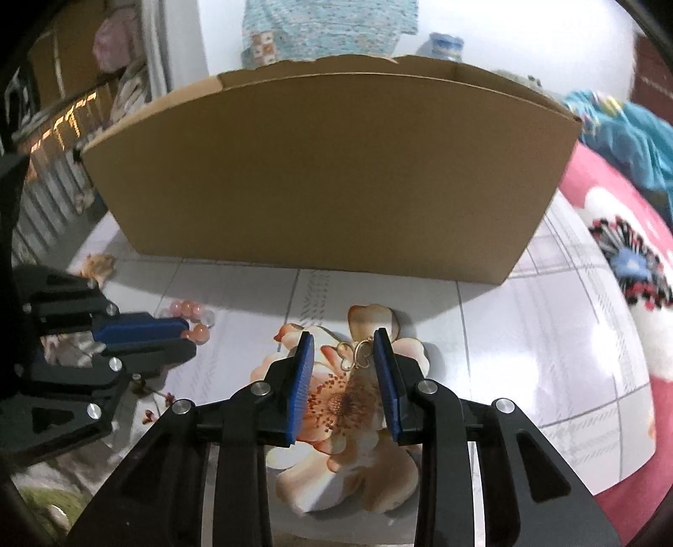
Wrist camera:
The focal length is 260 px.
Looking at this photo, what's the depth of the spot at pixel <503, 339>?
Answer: 0.122 m
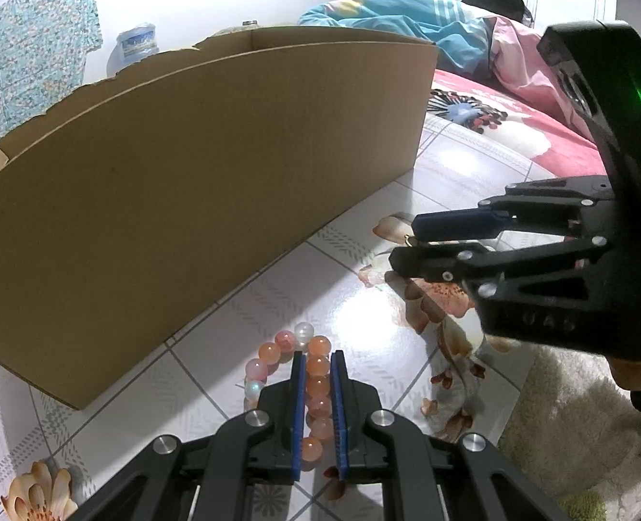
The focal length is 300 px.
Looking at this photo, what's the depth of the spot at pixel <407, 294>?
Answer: 0.152 m
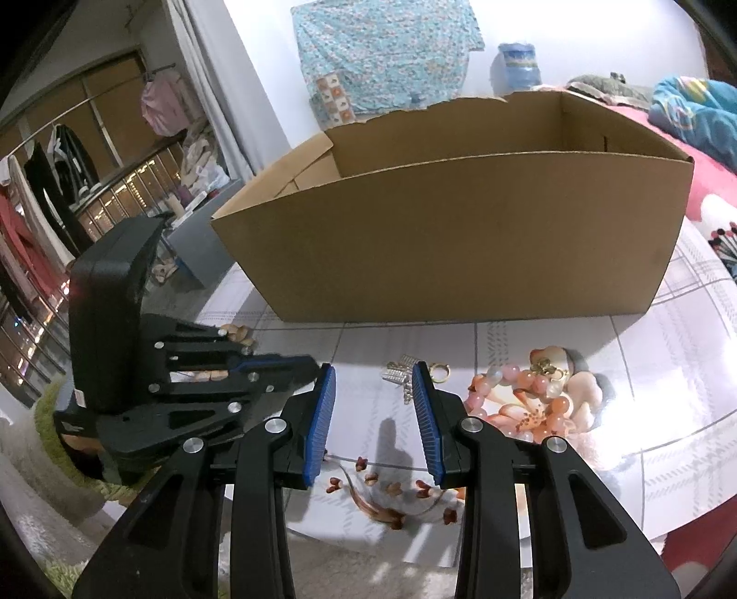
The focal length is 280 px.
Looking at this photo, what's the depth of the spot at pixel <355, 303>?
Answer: 0.197 m
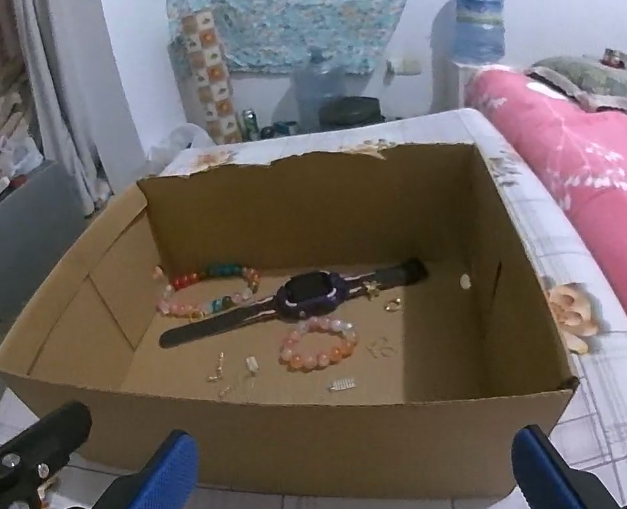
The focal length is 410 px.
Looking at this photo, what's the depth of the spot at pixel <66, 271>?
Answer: 0.256 m
